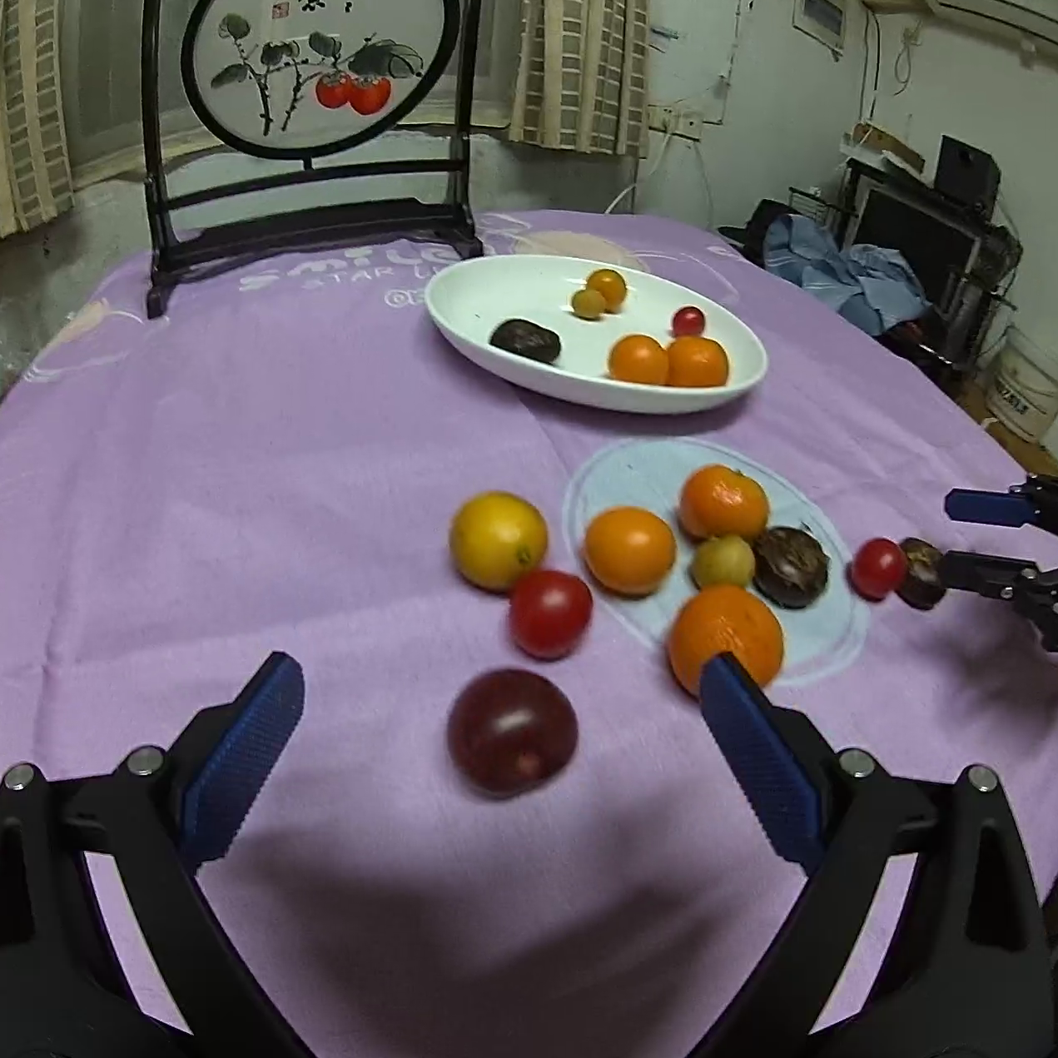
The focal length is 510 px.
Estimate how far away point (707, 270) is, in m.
0.529
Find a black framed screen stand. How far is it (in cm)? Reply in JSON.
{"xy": [308, 150], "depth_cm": 40.2}
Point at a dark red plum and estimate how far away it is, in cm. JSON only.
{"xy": [511, 732], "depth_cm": 12.6}
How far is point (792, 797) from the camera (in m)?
0.063
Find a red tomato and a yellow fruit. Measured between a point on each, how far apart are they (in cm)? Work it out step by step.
Red tomato: at (549, 611), depth ≈ 16.8 cm
Yellow fruit: at (499, 540), depth ≈ 18.0 cm
Difference across the image ≈ 2.8 cm
Depth difference = 18.0 − 16.8 = 1.2 cm
Straight-line distance = √(difference across the image² + depth difference²) = √(2.8² + 1.2²) = 3.0 cm
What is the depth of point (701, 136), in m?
1.048
